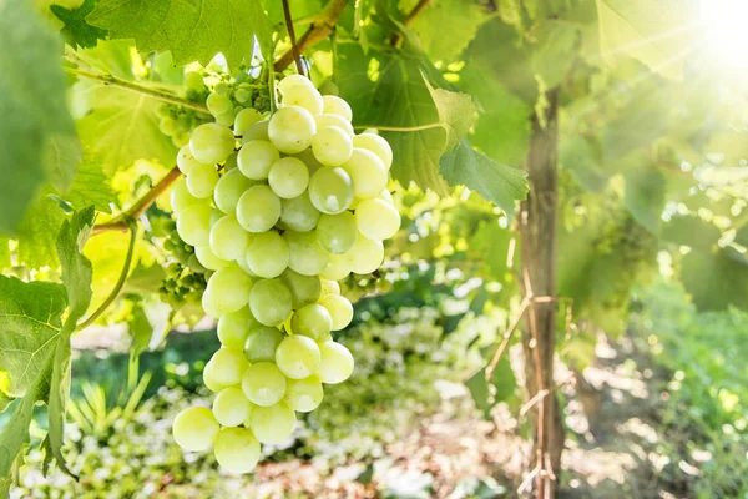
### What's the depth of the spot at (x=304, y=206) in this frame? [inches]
13.7 in

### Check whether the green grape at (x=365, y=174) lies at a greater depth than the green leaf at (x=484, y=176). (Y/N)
N

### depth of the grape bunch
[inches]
13.7 in

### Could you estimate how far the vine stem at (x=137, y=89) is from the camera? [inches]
18.5 in

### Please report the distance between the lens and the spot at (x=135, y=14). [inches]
14.1 in

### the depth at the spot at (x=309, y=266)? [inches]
14.0 in

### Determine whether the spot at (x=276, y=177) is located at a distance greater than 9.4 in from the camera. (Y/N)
Y

